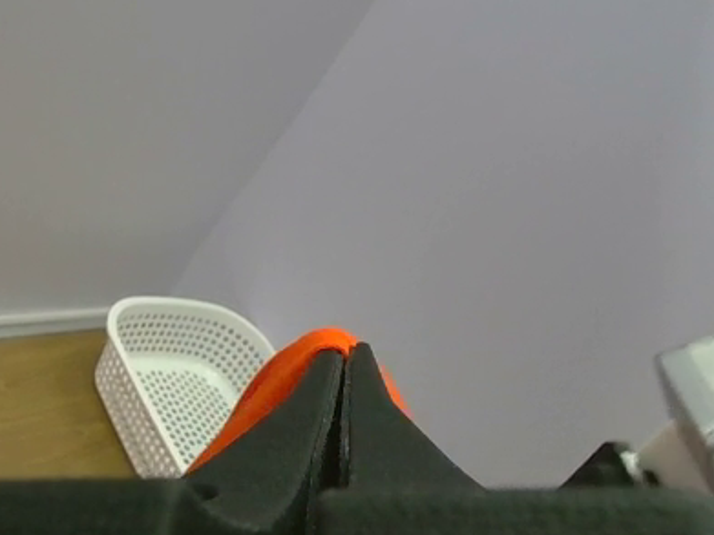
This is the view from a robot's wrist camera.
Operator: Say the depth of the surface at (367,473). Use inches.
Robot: Approx. 3 in
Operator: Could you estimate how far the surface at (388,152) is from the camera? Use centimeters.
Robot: Approx. 85 cm
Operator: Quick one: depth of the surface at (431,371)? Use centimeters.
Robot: Approx. 83 cm
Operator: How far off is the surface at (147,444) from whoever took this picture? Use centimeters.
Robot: Approx. 72 cm
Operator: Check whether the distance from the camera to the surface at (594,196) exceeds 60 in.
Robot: No
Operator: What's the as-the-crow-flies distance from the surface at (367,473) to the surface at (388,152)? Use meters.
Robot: Approx. 0.78 m
